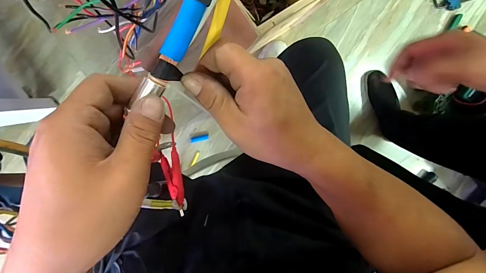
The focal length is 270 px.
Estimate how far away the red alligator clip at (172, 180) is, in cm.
38.8
